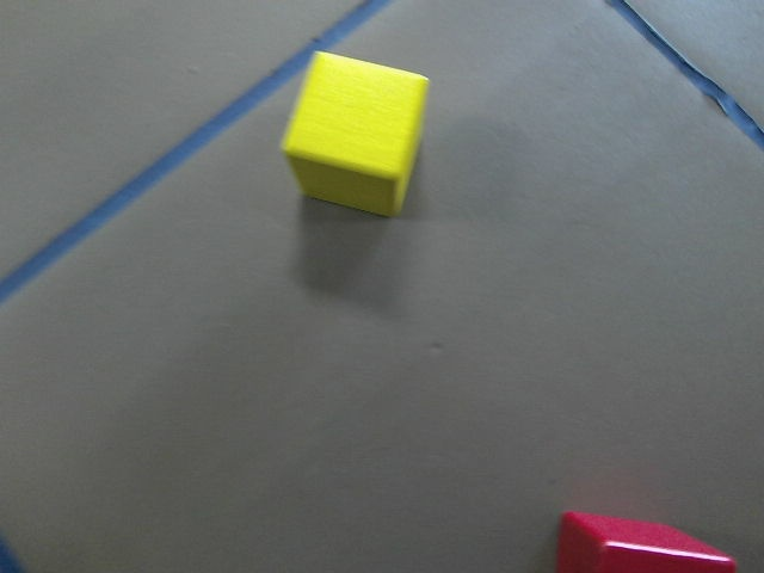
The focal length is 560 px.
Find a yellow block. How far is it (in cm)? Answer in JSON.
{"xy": [351, 137], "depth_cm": 23.5}
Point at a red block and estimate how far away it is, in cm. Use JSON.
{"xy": [598, 543], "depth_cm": 22.0}
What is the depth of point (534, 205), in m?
0.286
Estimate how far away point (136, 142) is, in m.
0.291
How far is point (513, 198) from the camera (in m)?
0.286
